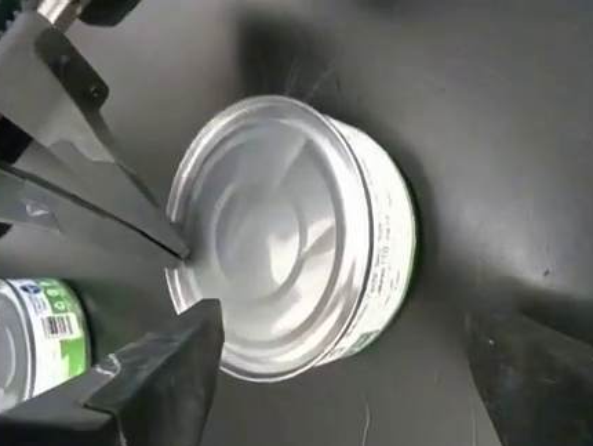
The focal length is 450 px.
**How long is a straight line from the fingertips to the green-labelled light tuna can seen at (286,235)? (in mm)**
~40 millimetres

